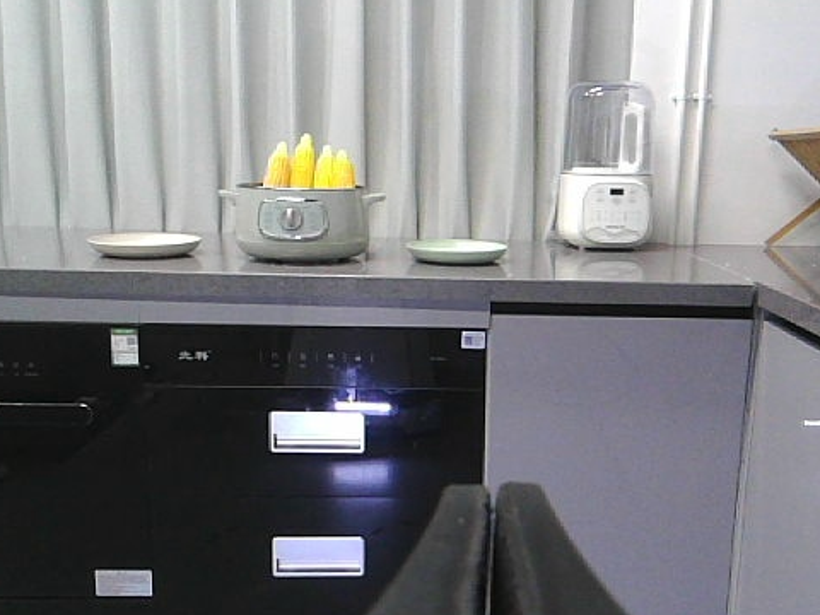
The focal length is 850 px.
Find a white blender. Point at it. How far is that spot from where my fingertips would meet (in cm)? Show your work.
Where the fingertips would meet: at (497, 546), depth ≈ 12.0 cm
White blender: at (603, 199), depth ≈ 183.7 cm
Forward = object depth - fingertip depth = 183.7 - 12.0 = 171.7 cm
Right of the fingertips ≈ 23.0 cm
Down from the fingertips ≈ -32.4 cm
Straight-line distance = √(forward² + right² + down²) = √(171.7² + 23.0² + (-32.4)²) = 176.2 cm
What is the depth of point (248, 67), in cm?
193.5
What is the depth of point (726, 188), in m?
2.056
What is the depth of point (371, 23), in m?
1.942
